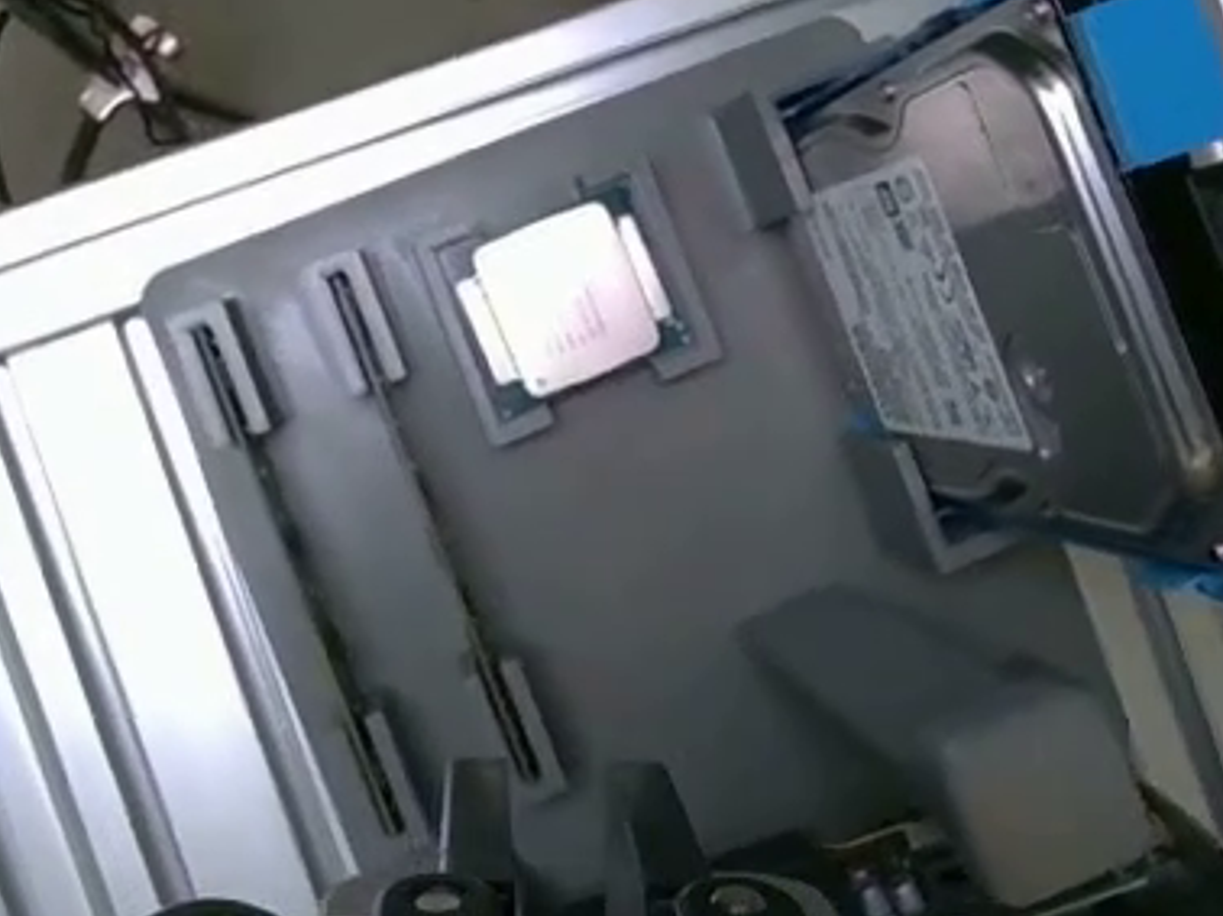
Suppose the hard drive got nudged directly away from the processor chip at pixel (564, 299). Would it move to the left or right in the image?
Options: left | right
right
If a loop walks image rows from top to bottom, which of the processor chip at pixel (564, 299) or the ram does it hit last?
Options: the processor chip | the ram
the ram
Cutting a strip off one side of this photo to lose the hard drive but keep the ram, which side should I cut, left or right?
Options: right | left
right
